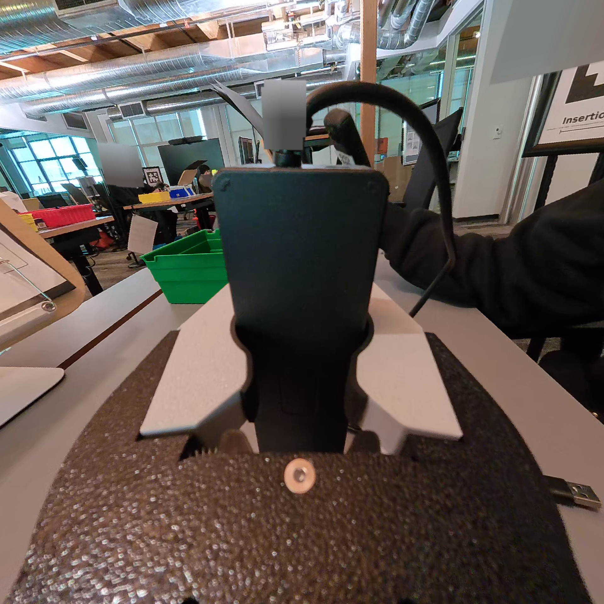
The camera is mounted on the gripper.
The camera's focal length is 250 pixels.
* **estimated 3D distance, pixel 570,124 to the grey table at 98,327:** 99 cm
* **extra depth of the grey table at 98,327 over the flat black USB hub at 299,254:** 38 cm
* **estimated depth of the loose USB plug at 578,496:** 16 cm
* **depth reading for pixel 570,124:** 51 cm
